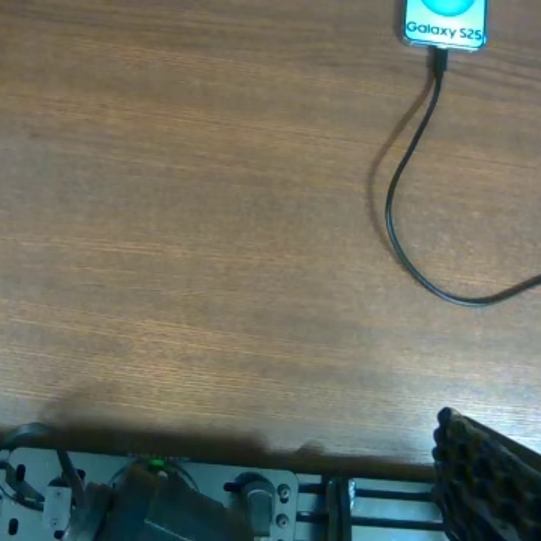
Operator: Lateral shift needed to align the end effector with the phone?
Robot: 19.4cm right
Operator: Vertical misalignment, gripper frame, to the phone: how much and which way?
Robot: 8.1cm up
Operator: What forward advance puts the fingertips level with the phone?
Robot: 38.1cm
